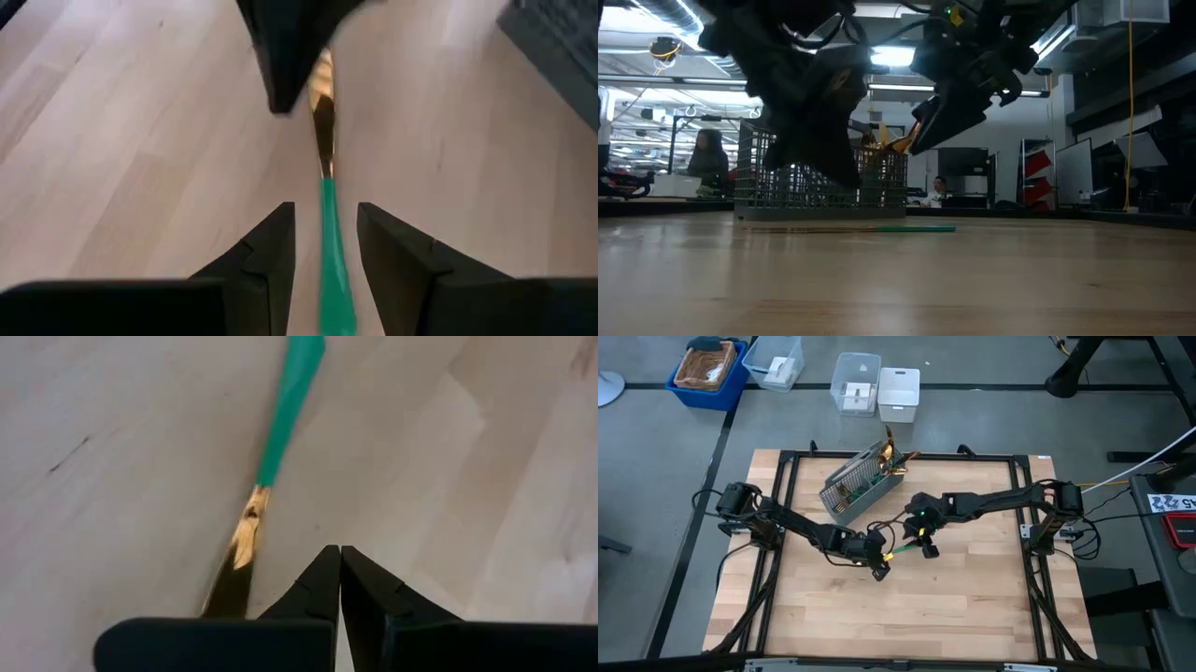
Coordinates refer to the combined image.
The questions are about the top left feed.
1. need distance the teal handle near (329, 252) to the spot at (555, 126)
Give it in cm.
18.5 cm.
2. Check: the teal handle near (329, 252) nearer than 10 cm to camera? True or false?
False.
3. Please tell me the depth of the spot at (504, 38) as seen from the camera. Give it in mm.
243 mm.
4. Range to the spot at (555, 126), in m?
0.213 m.
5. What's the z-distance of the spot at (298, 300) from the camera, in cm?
18.4 cm.
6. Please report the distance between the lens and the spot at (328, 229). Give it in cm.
19.6 cm.
